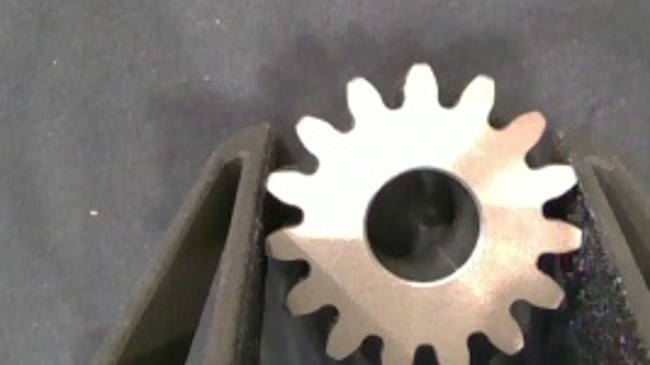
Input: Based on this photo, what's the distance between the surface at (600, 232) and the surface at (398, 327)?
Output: Roughly 0.029 meters
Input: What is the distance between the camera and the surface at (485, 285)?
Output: Roughly 0.105 meters
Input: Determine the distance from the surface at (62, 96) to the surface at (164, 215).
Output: Roughly 0.025 meters
